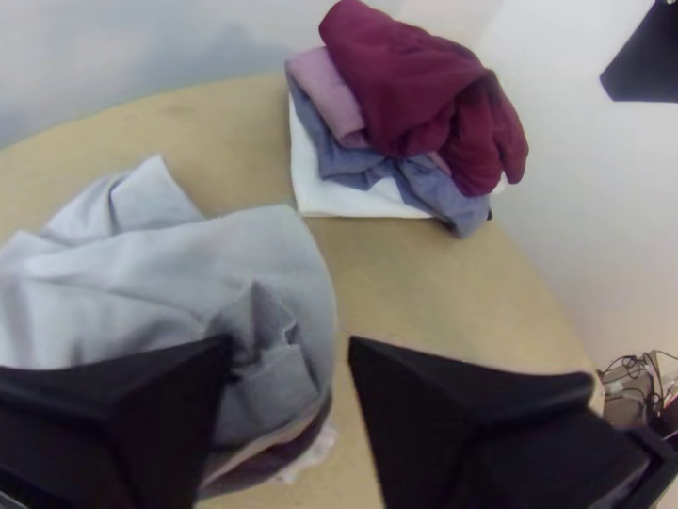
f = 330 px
Input: Where in the image do you see a crumpled grey cloth, and how far from the camera (in mm)?
Output: [142, 282], 118mm
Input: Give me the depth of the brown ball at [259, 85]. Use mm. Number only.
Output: not in the image
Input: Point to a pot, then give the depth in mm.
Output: pot not visible
